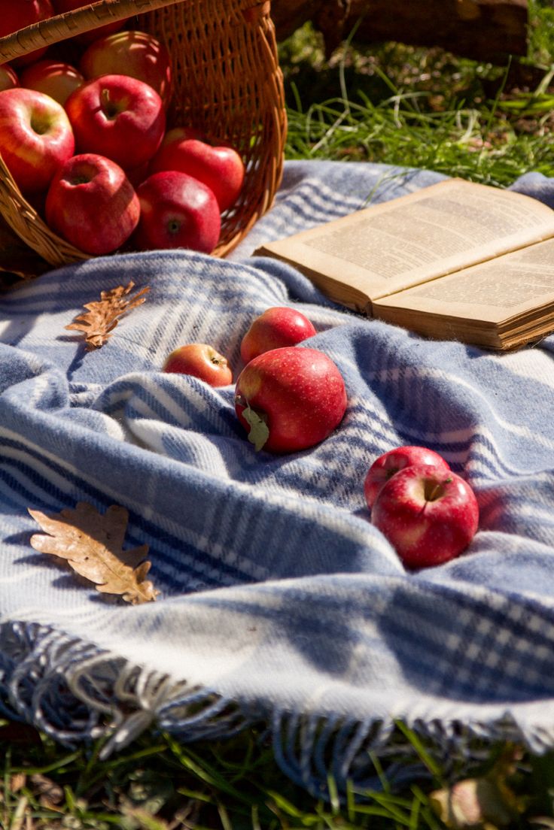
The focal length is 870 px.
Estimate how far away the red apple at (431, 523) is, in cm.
143.7
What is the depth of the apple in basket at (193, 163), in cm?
255.7
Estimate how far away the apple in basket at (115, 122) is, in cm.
241.0
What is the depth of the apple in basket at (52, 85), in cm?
248.2
